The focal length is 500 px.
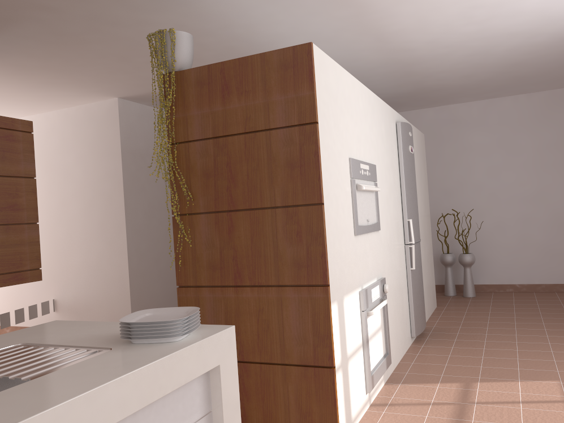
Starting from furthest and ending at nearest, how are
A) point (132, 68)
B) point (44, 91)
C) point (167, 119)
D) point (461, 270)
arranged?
point (461, 270) > point (44, 91) > point (132, 68) > point (167, 119)

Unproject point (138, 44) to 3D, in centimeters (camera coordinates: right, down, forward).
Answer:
(-106, -124, 372)

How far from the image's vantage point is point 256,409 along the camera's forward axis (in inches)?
103

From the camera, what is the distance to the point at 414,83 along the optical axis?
17.8 ft

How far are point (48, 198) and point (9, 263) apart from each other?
224 cm

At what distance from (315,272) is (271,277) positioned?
247 mm

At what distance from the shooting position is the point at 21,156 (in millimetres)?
3667

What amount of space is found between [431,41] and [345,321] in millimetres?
2587

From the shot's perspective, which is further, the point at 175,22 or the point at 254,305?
the point at 175,22

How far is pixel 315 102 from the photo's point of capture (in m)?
2.46

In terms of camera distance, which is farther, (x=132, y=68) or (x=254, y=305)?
(x=132, y=68)

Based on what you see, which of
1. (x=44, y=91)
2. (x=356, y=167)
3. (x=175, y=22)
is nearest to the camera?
(x=356, y=167)

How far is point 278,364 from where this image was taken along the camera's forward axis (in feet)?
8.47

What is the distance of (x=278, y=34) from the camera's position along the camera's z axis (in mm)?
3692

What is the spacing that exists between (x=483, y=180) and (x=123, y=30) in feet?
16.1

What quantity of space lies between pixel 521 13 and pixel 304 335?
283cm

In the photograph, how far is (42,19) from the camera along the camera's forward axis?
3165 mm

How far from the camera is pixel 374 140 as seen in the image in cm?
354

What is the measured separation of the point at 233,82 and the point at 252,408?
1.71 meters

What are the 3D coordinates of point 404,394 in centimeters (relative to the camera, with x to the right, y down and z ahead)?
(76, 114, 311)

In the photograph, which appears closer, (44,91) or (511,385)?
(511,385)

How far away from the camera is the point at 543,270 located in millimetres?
6264

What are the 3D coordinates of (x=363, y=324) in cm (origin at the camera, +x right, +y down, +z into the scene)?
(47, 66, 292)
